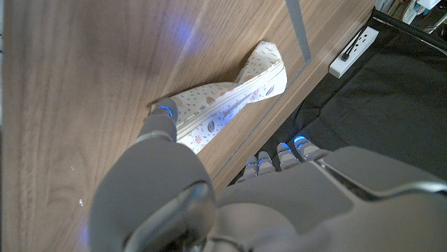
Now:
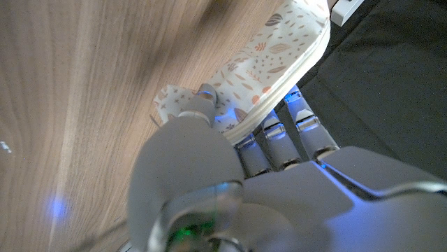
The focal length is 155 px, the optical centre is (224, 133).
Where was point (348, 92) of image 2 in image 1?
[351, 132]
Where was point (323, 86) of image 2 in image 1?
[327, 126]
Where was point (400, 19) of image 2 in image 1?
[392, 73]
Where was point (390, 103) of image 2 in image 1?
[393, 144]
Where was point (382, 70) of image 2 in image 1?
[381, 114]
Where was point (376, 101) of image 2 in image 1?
[379, 142]
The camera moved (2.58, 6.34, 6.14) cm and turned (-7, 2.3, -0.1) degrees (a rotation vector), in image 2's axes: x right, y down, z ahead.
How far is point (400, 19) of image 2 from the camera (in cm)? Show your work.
In image 1: (392, 73)
Lens distortion: small, but non-square pixels can throw off triangulation
Depth ≈ 48.5 cm
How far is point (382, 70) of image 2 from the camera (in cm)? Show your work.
In image 1: (381, 114)
Lens distortion: small, but non-square pixels can throw off triangulation
Depth ≈ 53.5 cm
